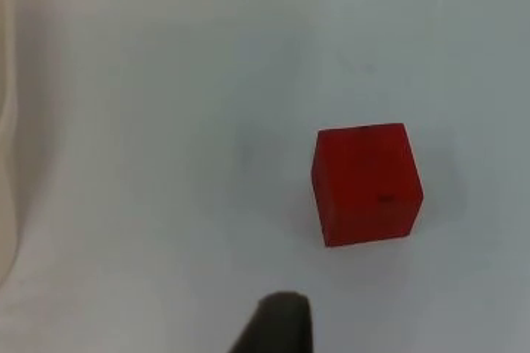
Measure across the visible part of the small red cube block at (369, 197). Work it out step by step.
True span ≈ 6.6 cm
Edge pixels: (359, 126), (375, 240)
Span in the image = √((375 − 359)² + (240 − 126)²) = 115 px
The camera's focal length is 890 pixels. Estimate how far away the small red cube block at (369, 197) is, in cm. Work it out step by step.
Depth = focal length × true span / span in the image = 890 × 6.6 / 115 = 51.1 cm
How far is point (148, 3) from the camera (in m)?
0.600
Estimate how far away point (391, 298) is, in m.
0.494
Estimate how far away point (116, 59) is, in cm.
56.8
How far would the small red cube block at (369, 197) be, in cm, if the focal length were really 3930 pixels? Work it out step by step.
Depth = focal length × true span / span in the image = 3930 × 6.6 / 115 = 225.5 cm
